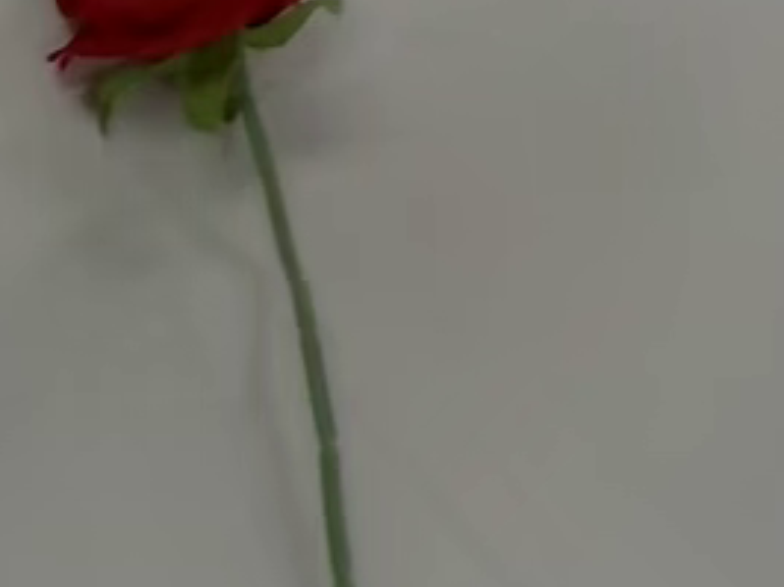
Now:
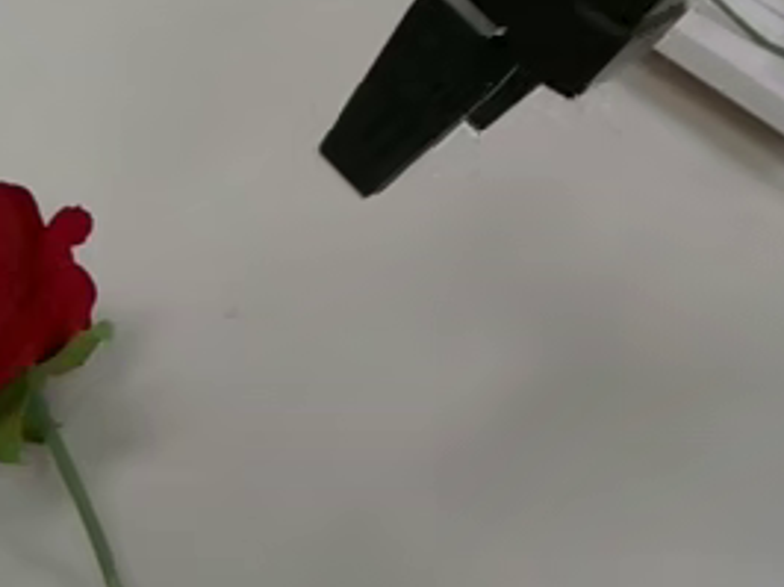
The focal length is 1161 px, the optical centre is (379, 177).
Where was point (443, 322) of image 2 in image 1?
[657, 85]
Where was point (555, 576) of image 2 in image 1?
[742, 376]
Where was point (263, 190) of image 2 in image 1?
out of view
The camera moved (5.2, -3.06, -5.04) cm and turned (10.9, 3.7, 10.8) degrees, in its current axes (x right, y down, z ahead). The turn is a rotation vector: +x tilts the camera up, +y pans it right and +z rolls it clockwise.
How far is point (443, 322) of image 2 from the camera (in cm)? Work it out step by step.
In image 1: (657, 85)
Lens distortion: small
Without the rotation = (657, 85) rotated by (-10.9, -3.7, -10.8) degrees = (578, 262)
Disparity in x = 578 − 443 = 135 px
Pixels from centre = 578 − 379 = 199 px
Depth = (focal length × move right − pixels from centre × move ahead) / disparity = (1161 × 5.2 − 199 × (-5.04)) / 135 = (6037.2 − (-1002.96)) / 135 = 7040.16 / 135 = 52.1 cm
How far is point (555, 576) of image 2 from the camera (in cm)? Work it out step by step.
In image 1: (742, 376)
Lens distortion: small
Without the rotation = (742, 376) rotated by (-10.9, -3.7, -10.8) degrees = (729, 538)
Disparity in x = 729 − 555 = 174 px
Pixels from centre = 729 − 379 = 350 px
Depth = (focal length × move right − pixels from centre × move ahead) / disparity = (1161 × 5.2 − 350 × (-5.04)) / 174 = (6037.2 − (-1764)) / 174 = 7801.2 / 174 = 44.8 cm
